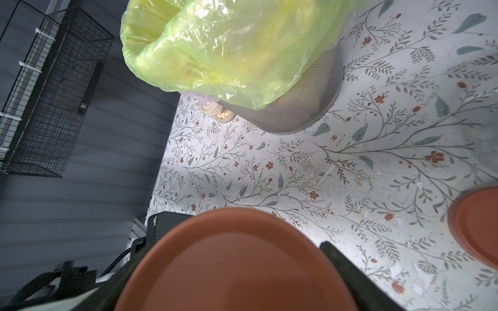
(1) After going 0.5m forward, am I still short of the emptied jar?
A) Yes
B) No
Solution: B)
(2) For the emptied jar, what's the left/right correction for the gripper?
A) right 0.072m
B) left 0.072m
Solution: B)
